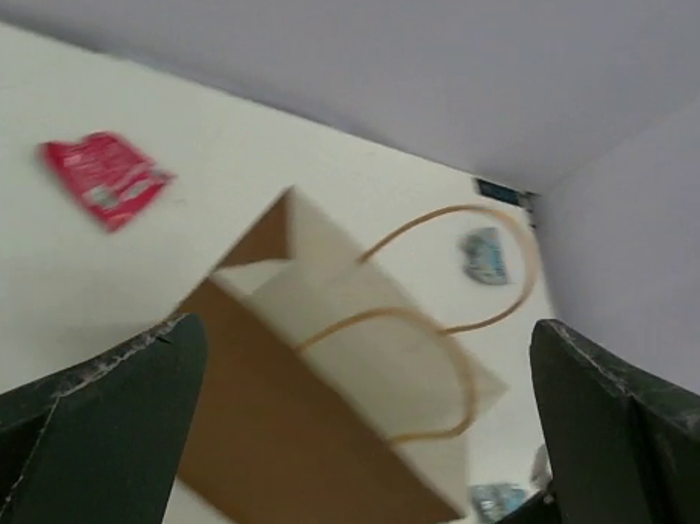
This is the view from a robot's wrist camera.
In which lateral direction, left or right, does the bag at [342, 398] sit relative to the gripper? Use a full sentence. Relative to the gripper, the bag at [342, 398] is on the left.
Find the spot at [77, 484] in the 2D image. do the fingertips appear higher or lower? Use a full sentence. The fingertips are higher in the 2D image.
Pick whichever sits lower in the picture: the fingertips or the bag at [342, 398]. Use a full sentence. In the picture, the bag at [342, 398] appears lower than the fingertips.
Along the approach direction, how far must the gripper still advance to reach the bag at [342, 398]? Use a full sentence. The along-axis distance from the fingertips to the bag at [342, 398] works out to 74 millimeters.
